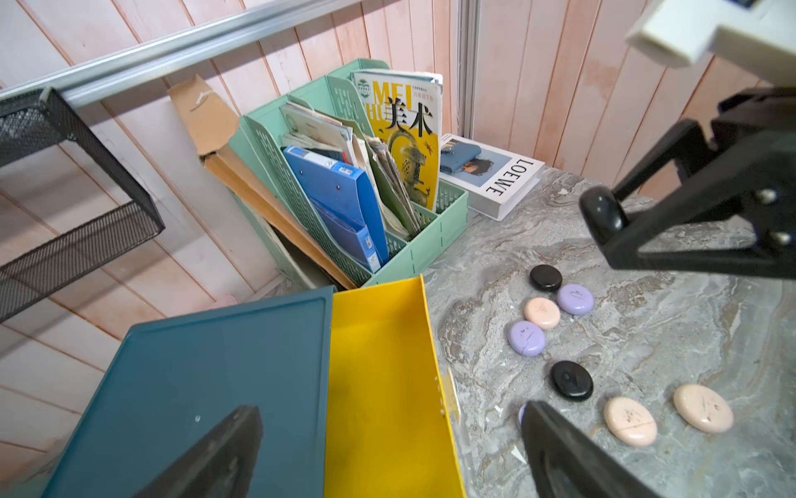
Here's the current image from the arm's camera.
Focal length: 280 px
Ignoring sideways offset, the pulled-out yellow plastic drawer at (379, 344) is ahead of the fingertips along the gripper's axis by 0.150m.
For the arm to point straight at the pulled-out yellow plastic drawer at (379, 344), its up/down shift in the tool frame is 0.115m down.
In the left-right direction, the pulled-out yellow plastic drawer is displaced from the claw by 0.011m left.
